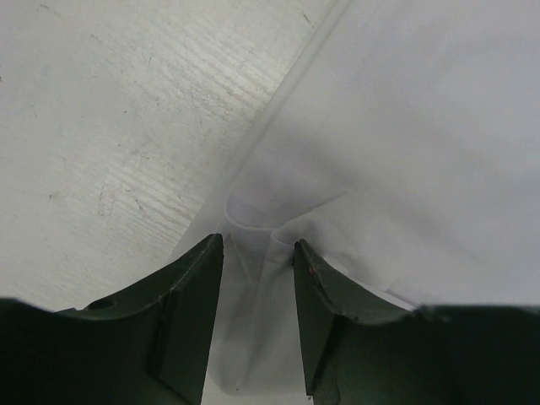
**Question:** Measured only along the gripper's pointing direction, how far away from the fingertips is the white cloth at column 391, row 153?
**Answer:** 3.5 centimeters.

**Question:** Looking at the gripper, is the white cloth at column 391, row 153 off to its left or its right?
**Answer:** Right.

